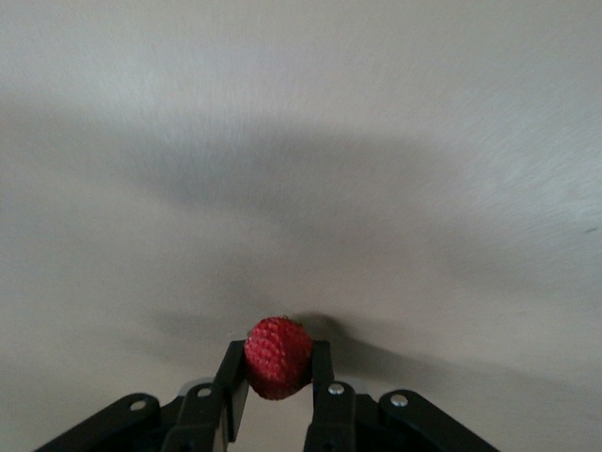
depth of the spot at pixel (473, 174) 0.136 metres
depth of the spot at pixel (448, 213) 0.140 metres
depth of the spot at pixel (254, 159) 0.159 metres
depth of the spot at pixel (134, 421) 0.101 metres
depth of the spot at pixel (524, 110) 0.128 metres
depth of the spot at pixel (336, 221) 0.154 metres
